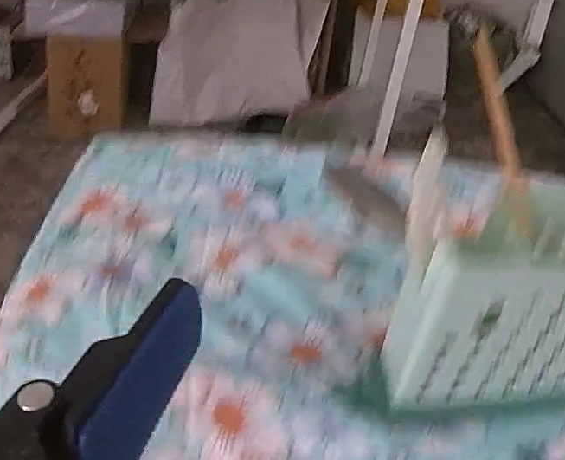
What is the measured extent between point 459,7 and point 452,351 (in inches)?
81.91

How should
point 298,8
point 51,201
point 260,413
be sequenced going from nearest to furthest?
point 260,413 < point 51,201 < point 298,8

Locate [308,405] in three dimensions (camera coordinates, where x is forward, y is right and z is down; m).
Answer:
(0.288, 0.011, 0.098)

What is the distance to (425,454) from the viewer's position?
11.02 inches

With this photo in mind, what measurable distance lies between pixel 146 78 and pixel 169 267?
128.5cm

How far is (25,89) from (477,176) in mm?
1492

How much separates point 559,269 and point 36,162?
1.349m

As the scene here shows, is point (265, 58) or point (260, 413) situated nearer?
point (260, 413)

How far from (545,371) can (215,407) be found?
18.8 centimetres

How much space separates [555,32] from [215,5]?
149.2cm

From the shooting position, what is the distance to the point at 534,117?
6.483ft

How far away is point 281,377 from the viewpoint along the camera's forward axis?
11.82 inches

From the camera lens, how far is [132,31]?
1.320 m

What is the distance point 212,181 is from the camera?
44.8 cm

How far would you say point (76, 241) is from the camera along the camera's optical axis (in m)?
0.391

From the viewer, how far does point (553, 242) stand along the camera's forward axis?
279 millimetres

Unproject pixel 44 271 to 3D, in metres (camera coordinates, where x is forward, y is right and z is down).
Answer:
(0.363, -0.176, 0.035)

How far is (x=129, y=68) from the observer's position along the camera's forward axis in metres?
1.447

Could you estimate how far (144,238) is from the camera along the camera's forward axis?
392mm

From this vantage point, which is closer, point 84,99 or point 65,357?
point 65,357

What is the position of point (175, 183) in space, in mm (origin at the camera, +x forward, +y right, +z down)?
(450, -92, -37)

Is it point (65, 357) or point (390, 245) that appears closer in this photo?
point (65, 357)

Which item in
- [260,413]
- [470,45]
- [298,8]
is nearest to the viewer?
[260,413]
